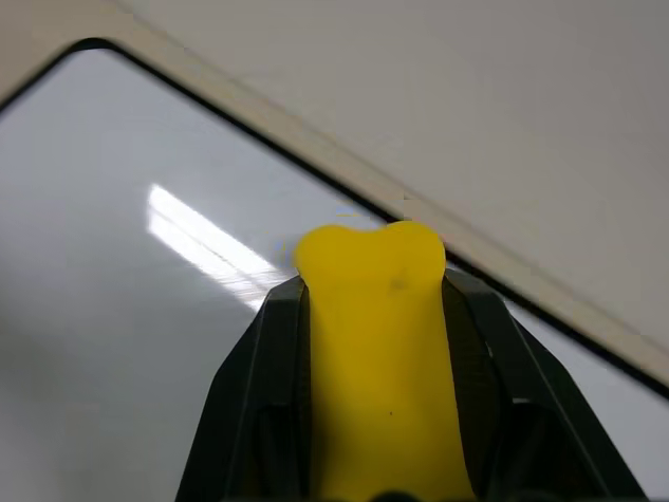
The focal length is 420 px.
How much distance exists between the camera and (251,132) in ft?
0.424

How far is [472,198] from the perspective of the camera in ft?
0.423

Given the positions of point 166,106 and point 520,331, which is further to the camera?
point 166,106

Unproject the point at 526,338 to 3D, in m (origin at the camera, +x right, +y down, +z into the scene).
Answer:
(0.033, 0.015, 0.072)

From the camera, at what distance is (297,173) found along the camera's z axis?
0.126 m

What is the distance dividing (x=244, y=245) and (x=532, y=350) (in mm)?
77

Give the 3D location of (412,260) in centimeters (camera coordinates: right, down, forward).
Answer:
(1.8, 0.2, 9.4)

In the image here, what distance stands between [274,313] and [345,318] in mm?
18

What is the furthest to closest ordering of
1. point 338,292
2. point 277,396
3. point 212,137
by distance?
point 212,137
point 338,292
point 277,396

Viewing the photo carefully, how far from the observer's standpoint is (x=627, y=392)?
0.105m

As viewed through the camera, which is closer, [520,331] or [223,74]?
[520,331]

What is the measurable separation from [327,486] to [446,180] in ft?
0.304

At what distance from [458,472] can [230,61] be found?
13.3cm

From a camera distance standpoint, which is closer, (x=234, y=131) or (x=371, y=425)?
(x=371, y=425)

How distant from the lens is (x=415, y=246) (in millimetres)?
95

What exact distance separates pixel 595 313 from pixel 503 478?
0.221 feet

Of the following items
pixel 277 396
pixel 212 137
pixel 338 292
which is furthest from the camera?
pixel 212 137

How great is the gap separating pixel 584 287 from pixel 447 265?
0.126 ft

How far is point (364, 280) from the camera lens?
0.093 m

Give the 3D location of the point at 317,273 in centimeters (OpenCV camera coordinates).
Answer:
(-0.4, 0.5, 9.4)

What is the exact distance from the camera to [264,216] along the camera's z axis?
120 millimetres

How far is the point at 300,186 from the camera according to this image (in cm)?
12.5

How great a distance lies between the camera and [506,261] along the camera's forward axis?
12.0 cm
